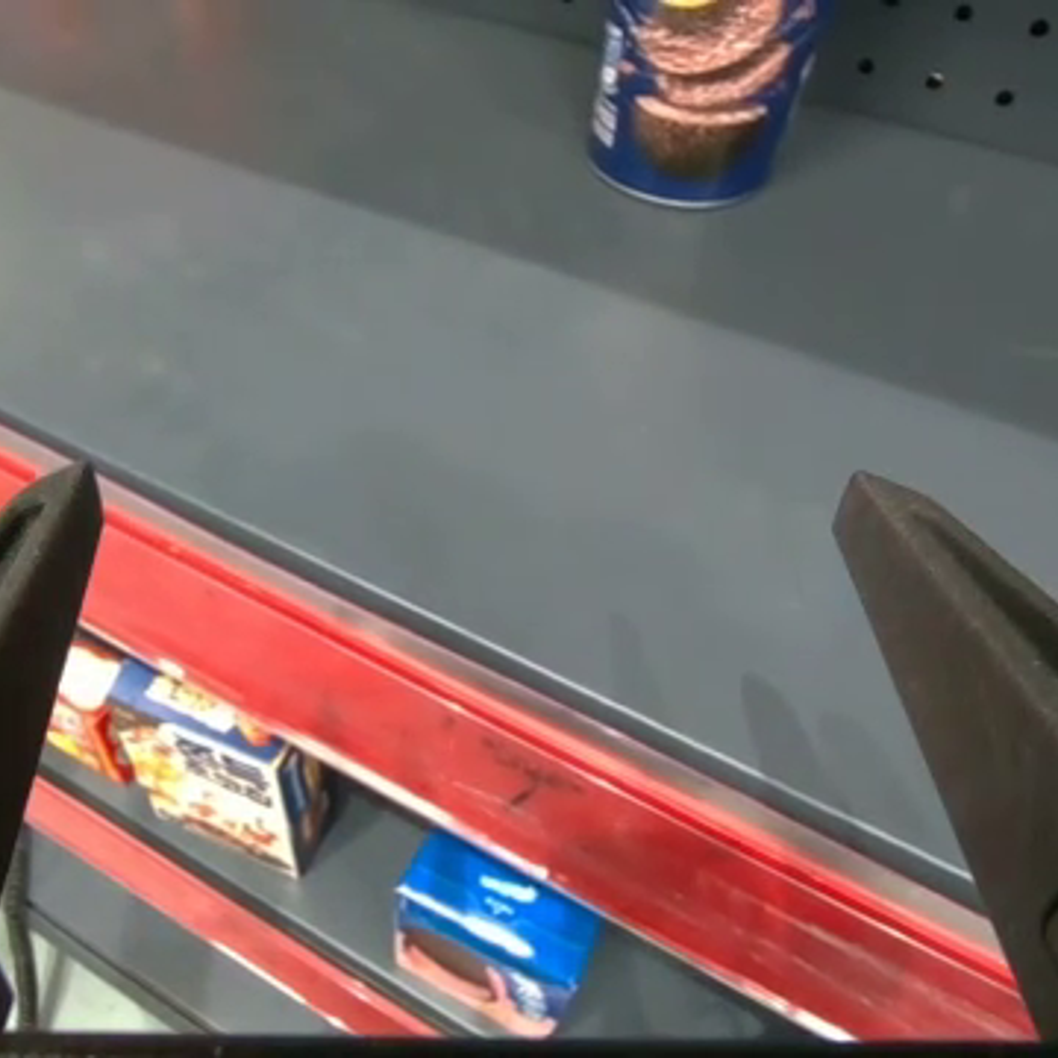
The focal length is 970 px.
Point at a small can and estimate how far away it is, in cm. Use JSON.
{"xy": [700, 57], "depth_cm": 30.2}
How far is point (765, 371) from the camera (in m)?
0.278
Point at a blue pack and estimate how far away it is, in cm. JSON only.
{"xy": [501, 938], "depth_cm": 42.8}
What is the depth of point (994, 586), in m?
0.099
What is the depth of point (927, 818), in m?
0.197
